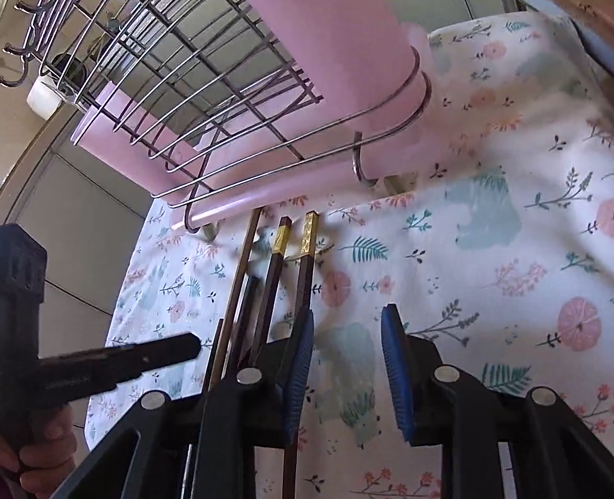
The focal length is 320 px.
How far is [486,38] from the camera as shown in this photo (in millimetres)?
192

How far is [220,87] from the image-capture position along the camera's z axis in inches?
38.15

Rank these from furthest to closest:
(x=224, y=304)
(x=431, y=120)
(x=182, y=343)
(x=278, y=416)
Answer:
(x=224, y=304) → (x=182, y=343) → (x=431, y=120) → (x=278, y=416)

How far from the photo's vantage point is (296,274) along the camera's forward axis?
21.1cm

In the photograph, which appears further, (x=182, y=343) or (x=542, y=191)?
(x=182, y=343)

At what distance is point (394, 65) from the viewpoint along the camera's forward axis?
13.5cm

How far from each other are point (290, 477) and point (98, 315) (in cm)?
89.9

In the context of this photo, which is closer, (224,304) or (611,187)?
(611,187)

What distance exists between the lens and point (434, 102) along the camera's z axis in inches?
6.54

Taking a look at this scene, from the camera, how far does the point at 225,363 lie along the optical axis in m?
0.204

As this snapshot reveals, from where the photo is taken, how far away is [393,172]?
0.570ft

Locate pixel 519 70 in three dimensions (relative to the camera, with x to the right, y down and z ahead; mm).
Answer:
(145, -126, 163)

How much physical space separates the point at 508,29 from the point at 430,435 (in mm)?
284

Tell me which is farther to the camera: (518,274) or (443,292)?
(443,292)

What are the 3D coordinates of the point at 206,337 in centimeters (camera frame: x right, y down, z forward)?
(-8.0, 6.9, 23.9)

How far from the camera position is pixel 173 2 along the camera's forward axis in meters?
0.688

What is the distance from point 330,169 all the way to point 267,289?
86mm

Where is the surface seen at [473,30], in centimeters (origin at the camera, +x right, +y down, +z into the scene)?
(13.8, -19.1, 20.4)

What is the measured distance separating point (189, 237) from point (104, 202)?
79.5 cm

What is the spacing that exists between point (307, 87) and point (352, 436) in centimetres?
22.5

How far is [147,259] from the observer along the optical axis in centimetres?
36.6

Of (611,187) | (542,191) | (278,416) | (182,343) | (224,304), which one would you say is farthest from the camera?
(224,304)

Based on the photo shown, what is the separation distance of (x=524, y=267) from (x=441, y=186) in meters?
0.073
